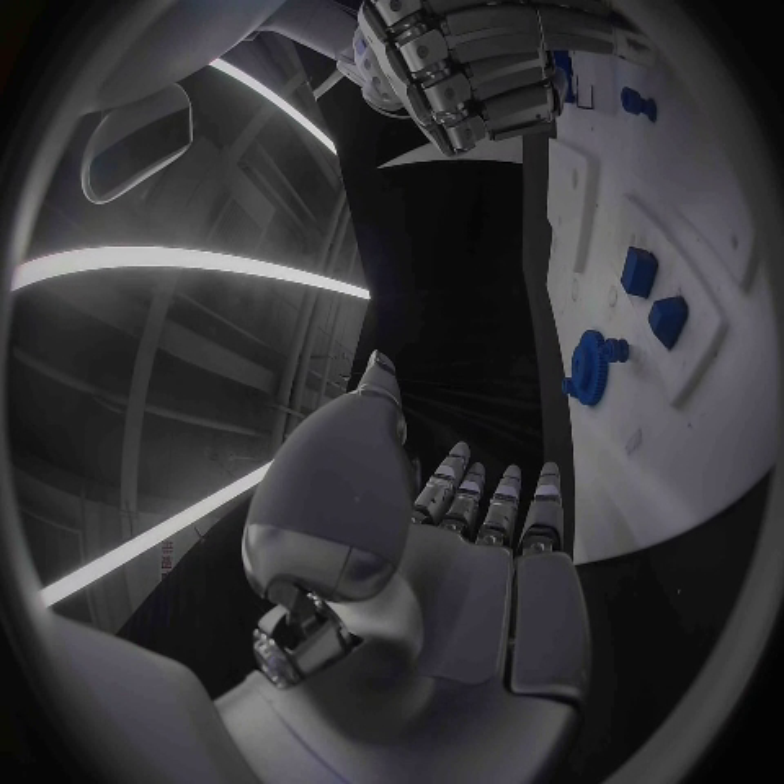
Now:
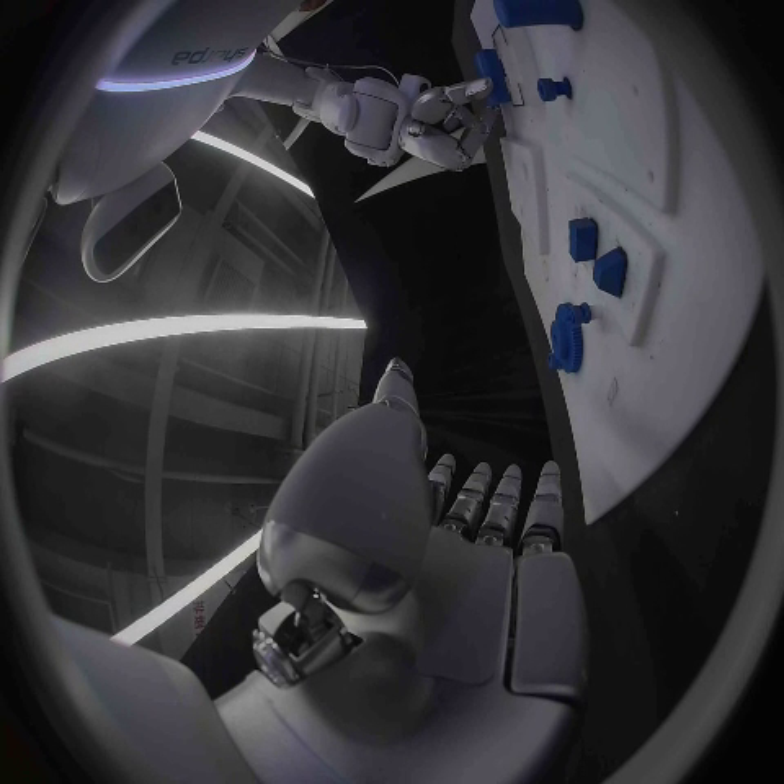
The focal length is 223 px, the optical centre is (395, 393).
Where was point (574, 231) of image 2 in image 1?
[633, 260]
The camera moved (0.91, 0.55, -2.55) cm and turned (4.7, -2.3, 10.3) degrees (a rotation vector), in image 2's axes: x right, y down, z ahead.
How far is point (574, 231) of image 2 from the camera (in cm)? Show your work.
Match in image 1: (633, 260)
Lens distortion: too large to triangulate
Depth by eye ≈ 9.3 cm
